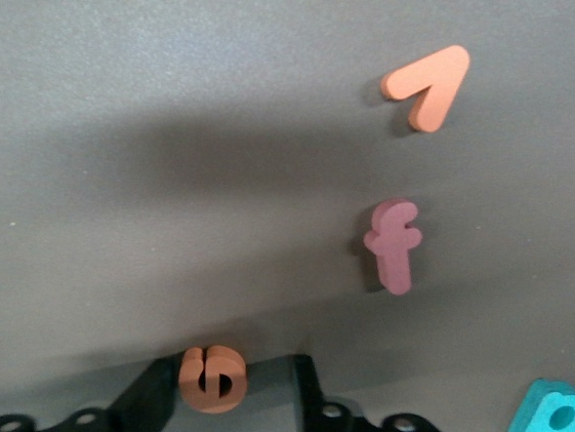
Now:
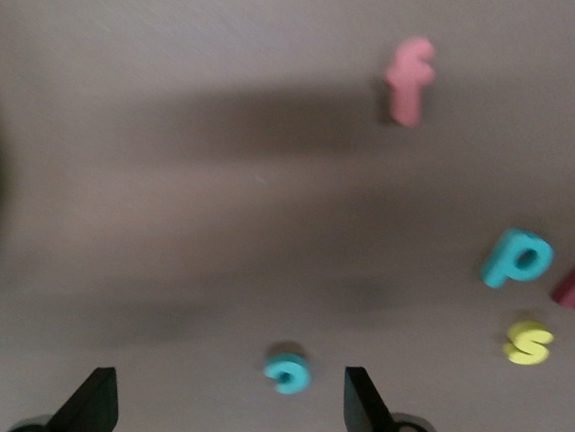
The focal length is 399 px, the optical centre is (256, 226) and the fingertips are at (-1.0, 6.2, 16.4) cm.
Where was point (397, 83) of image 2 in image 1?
[382, 251]
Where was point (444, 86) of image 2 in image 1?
[435, 245]
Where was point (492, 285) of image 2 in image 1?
out of view
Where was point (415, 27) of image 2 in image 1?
[392, 185]
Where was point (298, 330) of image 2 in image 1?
out of view
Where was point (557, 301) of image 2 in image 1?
out of view
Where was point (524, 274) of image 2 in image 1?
out of view
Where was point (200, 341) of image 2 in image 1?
out of view
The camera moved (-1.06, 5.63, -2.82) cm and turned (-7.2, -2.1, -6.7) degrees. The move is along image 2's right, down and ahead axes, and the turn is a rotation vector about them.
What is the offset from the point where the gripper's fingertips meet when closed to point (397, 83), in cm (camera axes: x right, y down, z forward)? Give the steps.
Match in image 1: (382, 251)
Lens distortion: small
With the camera's turn undone = (382, 251) rotated by (7.2, 2.1, 6.7) degrees = (397, 216)
Shift in y = 216 - 83 = 133 px
Pixels from centre = 216 - 226 = -10 px
Depth = (focal length * move down - pixels from centre * move ahead) / shift = (399 * 5.63 - (-10) * (-2.82)) / 133 = (2246.37 - 28.2) / 133 = 2218.17 / 133 = 16.7 cm
Right of the camera = (x - centre x) * depth / focal length = (397 - 256) * 16.7 / 399 = 5.9 cm
Down from the camera = (y - centre y) * depth / focal length = (83 - 226) * 16.7 / 399 = -6.0 cm
From the fingertips = (right, down, depth) - fingertips = (5.9, -6.0, 16.7) - (-1.0, 6.2, 16.4) = (6.9, -12.2, 0.3) cm
Between the fingers? no
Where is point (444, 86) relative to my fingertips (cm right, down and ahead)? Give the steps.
Match in image 1: (435, 245)
Lens distortion: small
With the camera's turn undone = (435, 245) rotated by (7.2, 2.1, 6.7) degrees = (452, 217)
Shift in y = 217 - 86 = 131 px
Pixels from centre = 217 - 226 = -9 px
Depth = (focal length * move down - pixels from centre * move ahead) / shift = (399 * 5.63 - (-9) * (-2.82)) / 131 = (2246.37 - 25.38) / 131 = 2220.99 / 131 = 17.0 cm
Right of the camera: about 8.1 cm
Down from the camera: about -6.0 cm
From the fingertips = (right, down, depth) - fingertips = (8.1, -6.0, 17.0) - (-1.0, 6.2, 16.4) = (9.1, -12.2, 0.6) cm
Between the fingers? no
